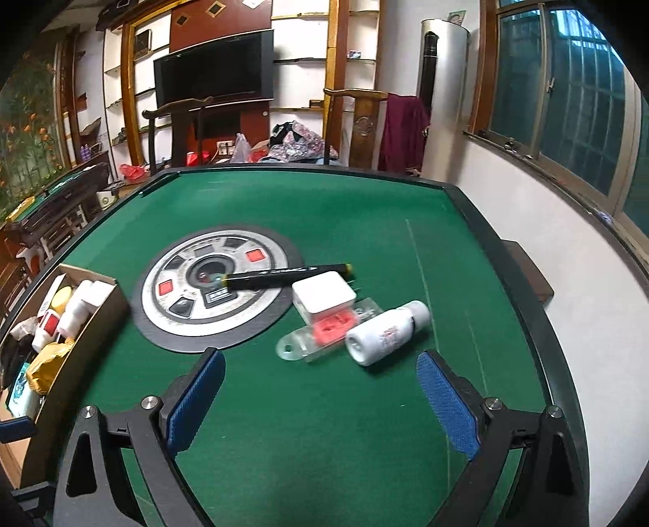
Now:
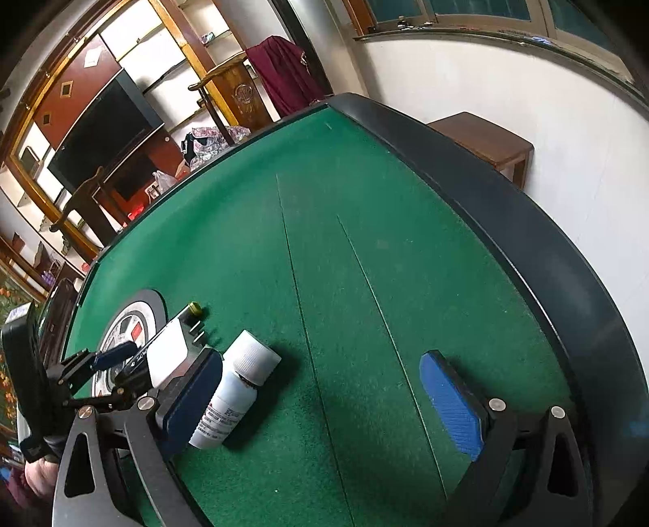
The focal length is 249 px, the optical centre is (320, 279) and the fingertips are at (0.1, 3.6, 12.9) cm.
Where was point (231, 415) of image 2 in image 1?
[399, 343]
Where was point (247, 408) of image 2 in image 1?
[403, 344]
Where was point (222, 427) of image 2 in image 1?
[391, 348]
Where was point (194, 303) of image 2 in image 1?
[348, 265]
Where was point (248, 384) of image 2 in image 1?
[412, 329]
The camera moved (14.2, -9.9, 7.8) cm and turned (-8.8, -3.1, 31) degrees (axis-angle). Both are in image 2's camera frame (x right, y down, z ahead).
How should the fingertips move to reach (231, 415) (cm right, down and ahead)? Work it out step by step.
In image 1: (399, 343)
Lens distortion: too large to triangulate
Depth by eye ≈ 12.5 cm
Right of the camera ≈ -5.3 cm
Down from the camera ≈ 8.1 cm
Offset = (right, down, depth) - fingertips = (-5.3, 8.1, 12.5) - (0.1, 3.6, 12.9) = (-5.4, 4.5, -0.4) cm
Is that point where the fingertips would close? no
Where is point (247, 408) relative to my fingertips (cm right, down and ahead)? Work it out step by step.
In image 1: (403, 344)
Lens distortion: too large to triangulate
Depth by eye ≈ 13.2 cm
Right of the camera ≈ -4.4 cm
Down from the camera ≈ 7.9 cm
Offset = (right, down, depth) - fingertips = (-4.4, 7.9, 13.2) - (0.1, 3.6, 12.9) = (-4.5, 4.3, 0.3) cm
Is that point where the fingertips would close? no
